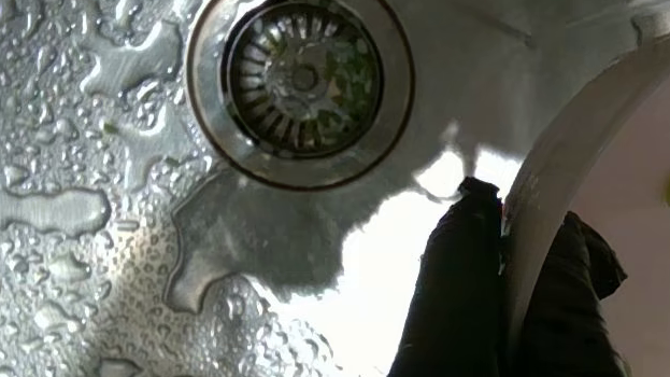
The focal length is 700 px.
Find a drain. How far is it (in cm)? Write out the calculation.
Pixel: (301, 69)
Endpoints: (188, 75), (412, 75)
Apparent span = 412 − 188 = 224 px
Real span ≈ 12.0 cm
Distance from the camera = focal length × real span ÷ apparent span = 700 × 12.0 ÷ 224 = 37.5 cm
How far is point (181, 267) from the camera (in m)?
0.404
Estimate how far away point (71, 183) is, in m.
0.382
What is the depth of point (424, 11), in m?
0.376
